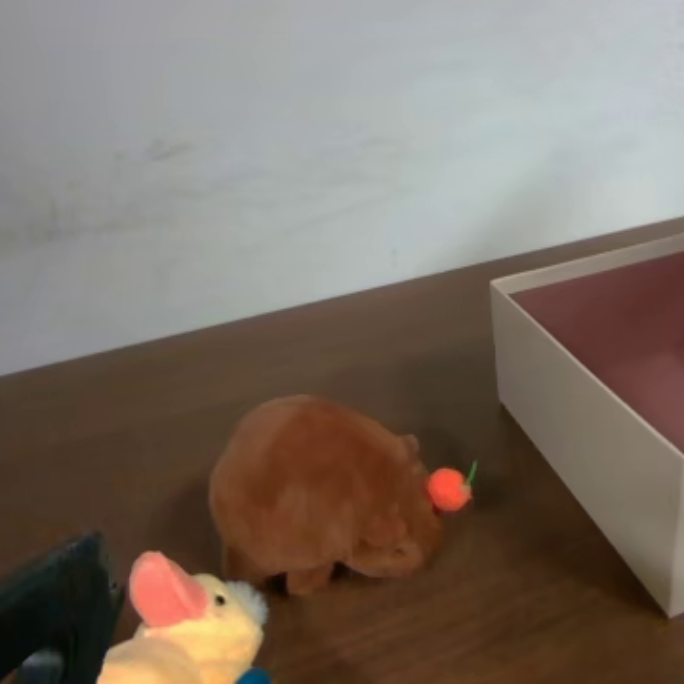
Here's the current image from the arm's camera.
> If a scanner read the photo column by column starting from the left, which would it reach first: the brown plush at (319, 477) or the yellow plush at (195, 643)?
The yellow plush.
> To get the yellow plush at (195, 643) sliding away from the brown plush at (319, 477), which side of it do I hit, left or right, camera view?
Right.
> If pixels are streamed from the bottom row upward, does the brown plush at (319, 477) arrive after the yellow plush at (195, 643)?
Yes.
